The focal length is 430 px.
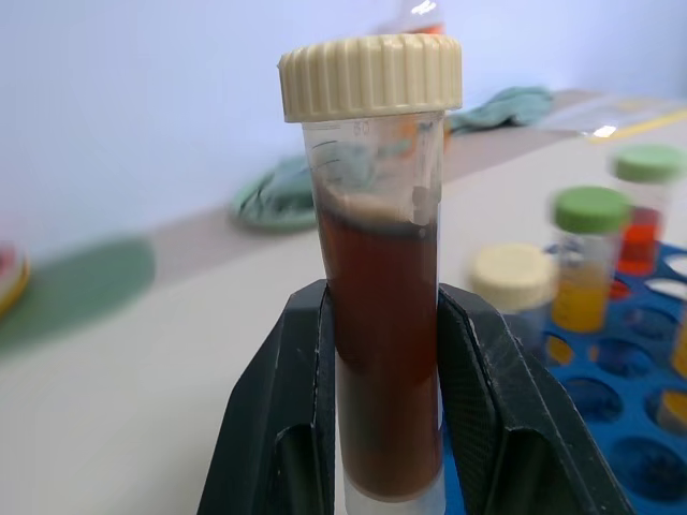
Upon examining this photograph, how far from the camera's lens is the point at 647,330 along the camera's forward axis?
0.735 feet

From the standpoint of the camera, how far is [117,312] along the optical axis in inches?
17.28

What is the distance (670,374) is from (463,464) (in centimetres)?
18.3

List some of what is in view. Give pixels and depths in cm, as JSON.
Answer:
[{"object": "tube", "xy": [381, 302], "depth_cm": 8.1}]

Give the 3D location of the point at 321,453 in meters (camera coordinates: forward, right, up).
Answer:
(0.061, -0.003, -0.028)

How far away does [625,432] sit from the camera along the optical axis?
0.17m

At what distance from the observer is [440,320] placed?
0.285ft

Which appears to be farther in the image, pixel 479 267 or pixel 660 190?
pixel 660 190

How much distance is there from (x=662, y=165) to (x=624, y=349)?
0.10 m

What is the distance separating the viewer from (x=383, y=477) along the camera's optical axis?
0.10 m

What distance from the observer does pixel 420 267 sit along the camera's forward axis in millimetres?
80

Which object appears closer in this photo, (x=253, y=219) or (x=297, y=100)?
(x=297, y=100)

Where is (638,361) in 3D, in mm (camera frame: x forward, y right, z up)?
(210, 148, -52)

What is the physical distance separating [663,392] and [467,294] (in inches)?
6.59

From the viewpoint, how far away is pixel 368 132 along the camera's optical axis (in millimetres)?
71

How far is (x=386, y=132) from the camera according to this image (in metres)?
0.07

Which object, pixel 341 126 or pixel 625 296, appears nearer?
pixel 341 126

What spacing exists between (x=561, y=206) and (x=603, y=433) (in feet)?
0.34
